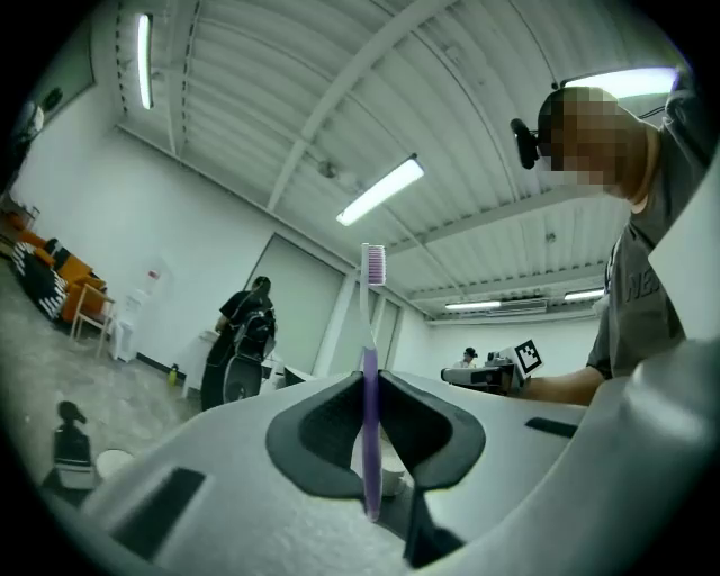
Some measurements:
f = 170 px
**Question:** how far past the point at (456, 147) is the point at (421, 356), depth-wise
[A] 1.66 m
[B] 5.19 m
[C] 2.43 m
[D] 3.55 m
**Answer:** [D]

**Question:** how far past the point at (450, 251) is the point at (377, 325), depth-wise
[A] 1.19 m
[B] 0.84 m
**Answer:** [A]

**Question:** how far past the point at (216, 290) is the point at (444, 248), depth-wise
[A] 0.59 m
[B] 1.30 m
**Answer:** [A]

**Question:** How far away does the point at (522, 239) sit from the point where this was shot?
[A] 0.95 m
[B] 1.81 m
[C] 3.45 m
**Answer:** [B]

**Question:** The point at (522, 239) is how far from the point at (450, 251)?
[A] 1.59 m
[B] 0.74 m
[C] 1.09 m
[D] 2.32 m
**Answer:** [C]

